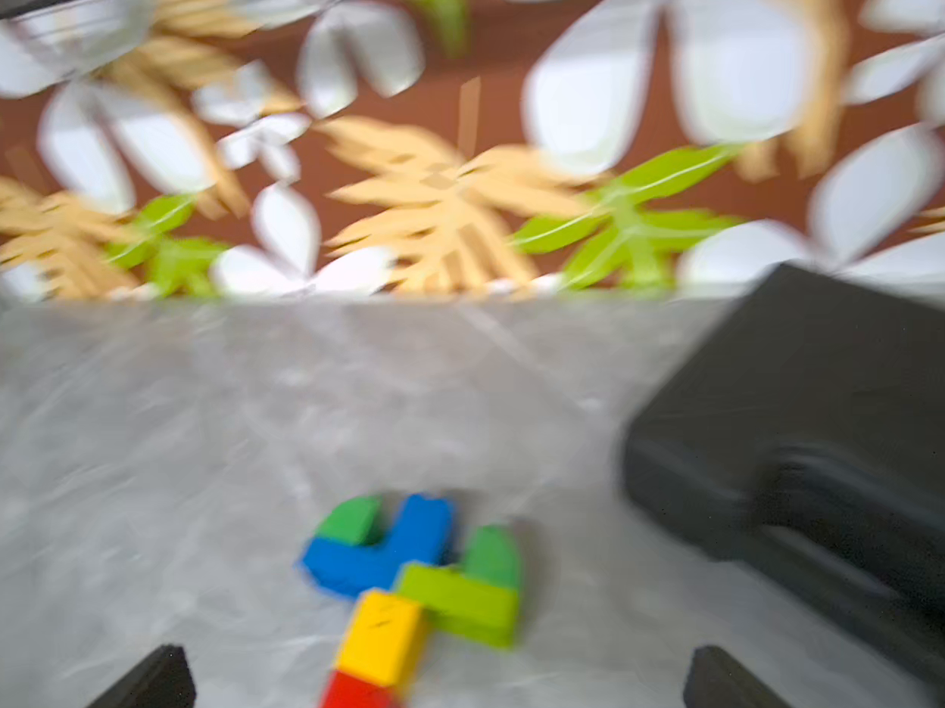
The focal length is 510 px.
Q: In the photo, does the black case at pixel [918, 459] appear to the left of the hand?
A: No.
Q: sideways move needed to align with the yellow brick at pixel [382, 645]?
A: Left by 2.9 cm.
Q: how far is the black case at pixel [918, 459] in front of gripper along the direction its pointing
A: Approximately 13.3 cm.
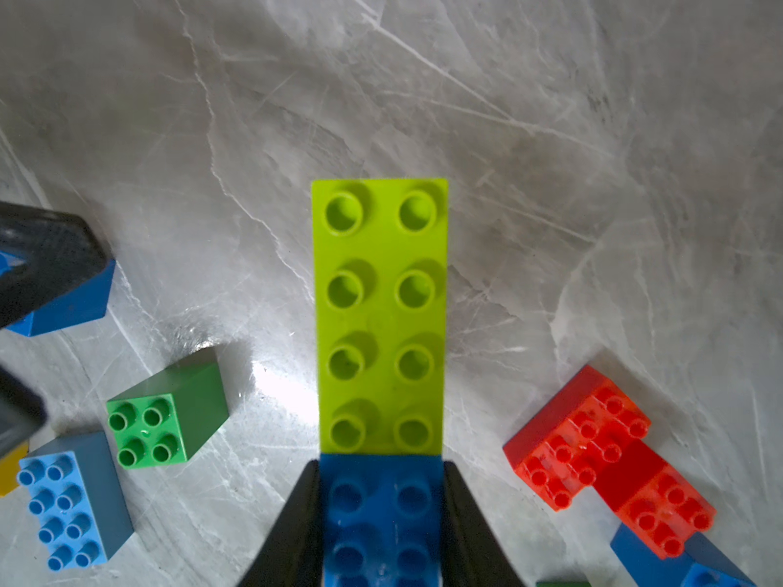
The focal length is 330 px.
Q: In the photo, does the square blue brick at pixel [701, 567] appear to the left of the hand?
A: No.
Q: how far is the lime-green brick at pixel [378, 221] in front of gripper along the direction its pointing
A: Approximately 1.2 cm.
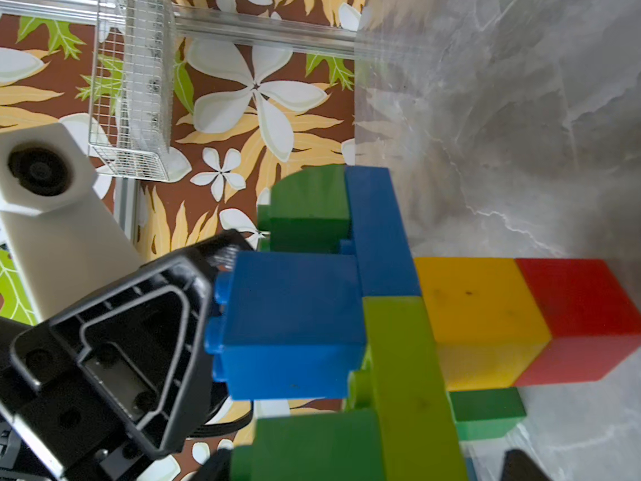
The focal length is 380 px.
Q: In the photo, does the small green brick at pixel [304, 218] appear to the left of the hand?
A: Yes.
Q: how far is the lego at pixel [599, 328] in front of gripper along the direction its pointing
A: Approximately 3.8 cm.
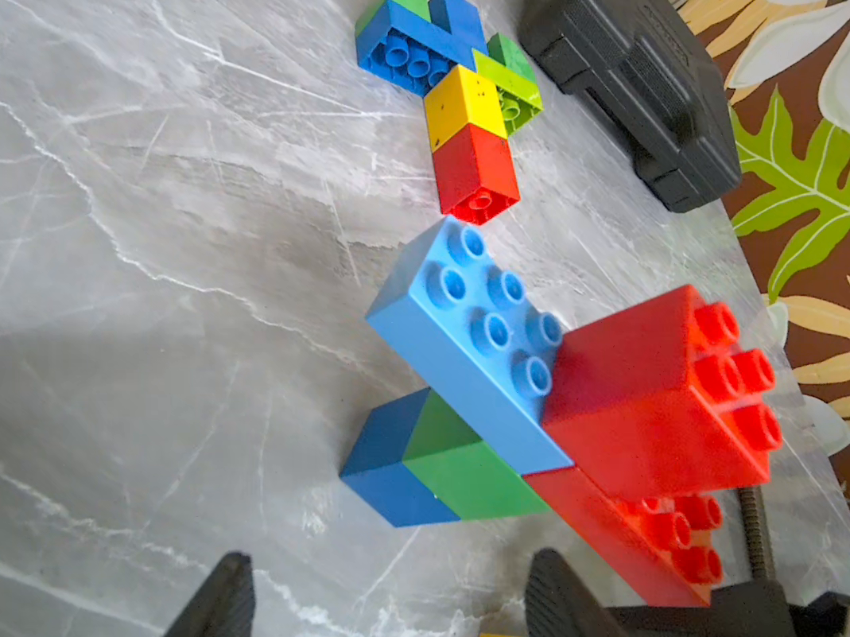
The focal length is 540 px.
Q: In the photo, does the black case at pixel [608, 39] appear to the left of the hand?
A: No.
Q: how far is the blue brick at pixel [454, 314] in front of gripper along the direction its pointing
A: Approximately 5.1 cm.
